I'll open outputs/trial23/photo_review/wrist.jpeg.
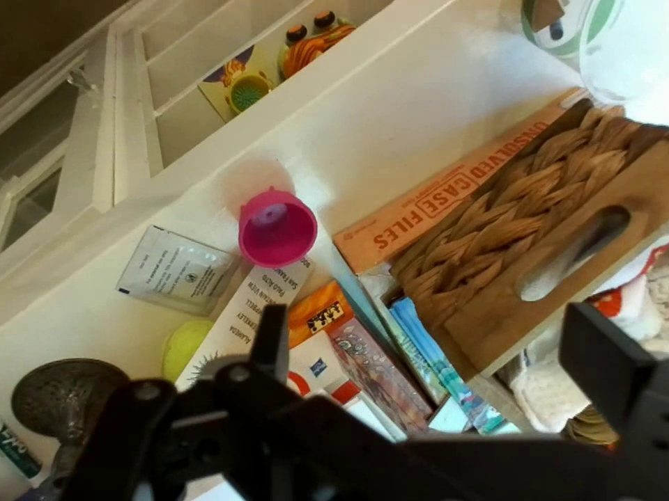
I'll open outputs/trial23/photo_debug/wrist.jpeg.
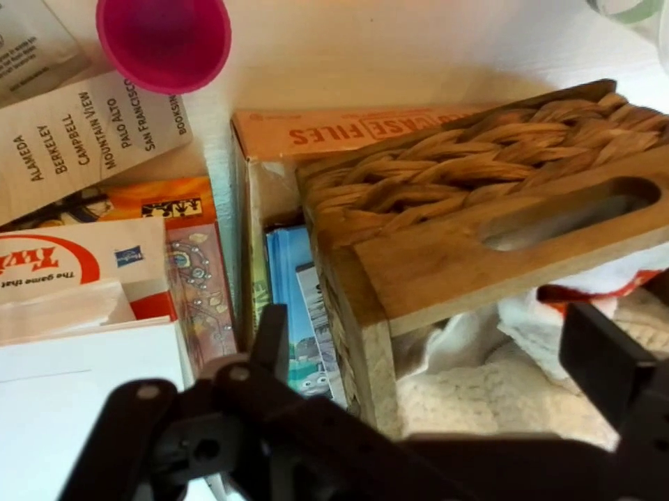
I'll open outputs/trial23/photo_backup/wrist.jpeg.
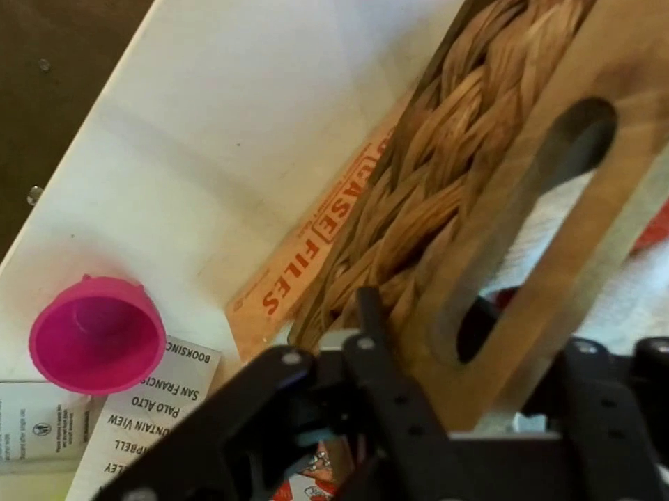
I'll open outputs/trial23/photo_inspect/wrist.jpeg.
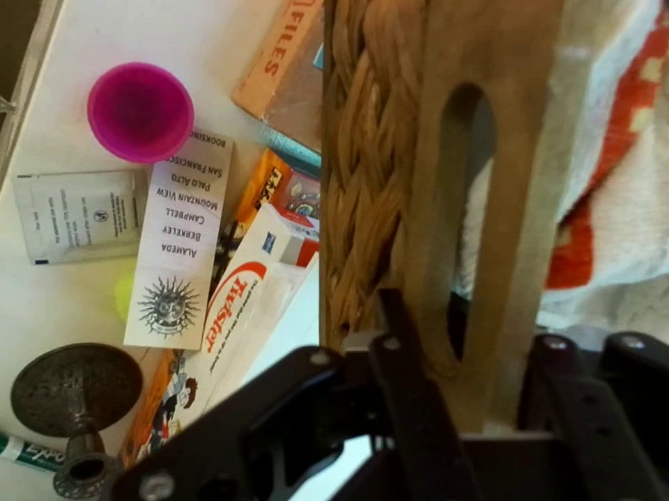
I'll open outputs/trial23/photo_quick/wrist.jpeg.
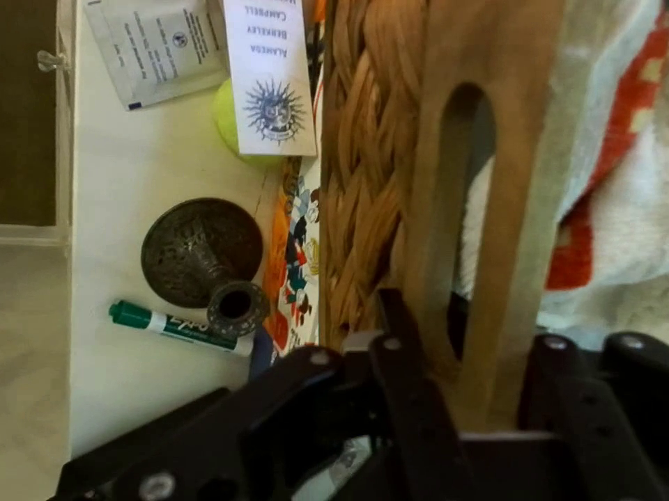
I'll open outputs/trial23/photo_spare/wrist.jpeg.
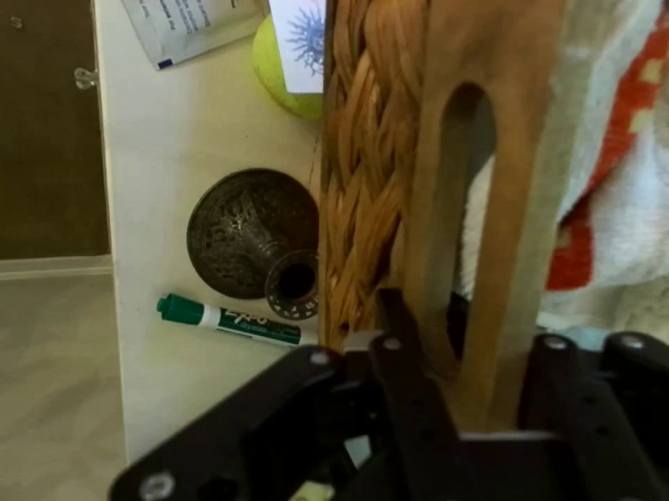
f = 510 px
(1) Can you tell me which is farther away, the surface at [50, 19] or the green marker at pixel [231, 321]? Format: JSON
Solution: {"estimate": "surface at [50, 19]"}
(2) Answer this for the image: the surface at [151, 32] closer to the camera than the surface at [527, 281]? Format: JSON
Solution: {"estimate": false}
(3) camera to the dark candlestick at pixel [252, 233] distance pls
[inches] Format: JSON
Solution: {"estimate_in": 12.7}
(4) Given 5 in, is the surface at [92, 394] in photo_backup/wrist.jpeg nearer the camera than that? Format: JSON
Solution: {"estimate": false}
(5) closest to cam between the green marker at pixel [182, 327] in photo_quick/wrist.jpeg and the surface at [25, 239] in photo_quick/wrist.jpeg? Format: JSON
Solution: {"estimate": "green marker at pixel [182, 327] in photo_quick/wrist.jpeg"}
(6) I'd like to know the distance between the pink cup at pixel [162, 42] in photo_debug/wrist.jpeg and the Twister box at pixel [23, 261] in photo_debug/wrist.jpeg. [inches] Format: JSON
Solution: {"estimate_in": 5.0}
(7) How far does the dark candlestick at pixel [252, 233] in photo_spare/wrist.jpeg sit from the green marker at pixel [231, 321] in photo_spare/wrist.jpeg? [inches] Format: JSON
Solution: {"estimate_in": 2.6}
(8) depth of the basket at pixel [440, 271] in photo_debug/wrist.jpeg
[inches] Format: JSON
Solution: {"estimate_in": 7.4}
